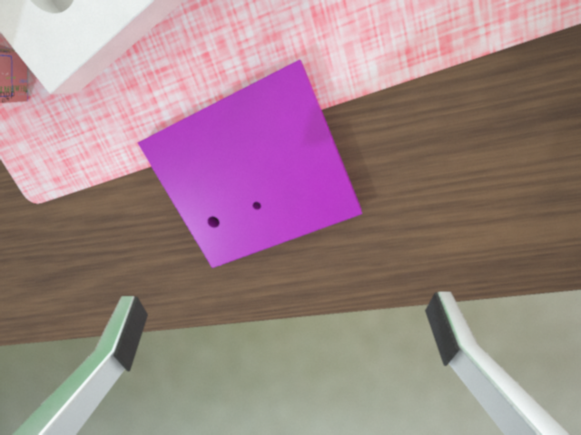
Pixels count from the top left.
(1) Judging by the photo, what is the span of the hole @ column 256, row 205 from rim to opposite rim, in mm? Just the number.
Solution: 5
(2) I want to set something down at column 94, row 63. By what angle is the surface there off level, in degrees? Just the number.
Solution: 90
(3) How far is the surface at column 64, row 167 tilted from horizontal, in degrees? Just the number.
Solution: 0
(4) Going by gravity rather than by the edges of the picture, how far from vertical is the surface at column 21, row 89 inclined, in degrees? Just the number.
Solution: 0
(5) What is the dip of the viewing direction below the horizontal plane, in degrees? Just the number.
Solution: 66
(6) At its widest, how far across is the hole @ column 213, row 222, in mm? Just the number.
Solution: 7
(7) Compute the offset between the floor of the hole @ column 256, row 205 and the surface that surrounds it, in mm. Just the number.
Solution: 6
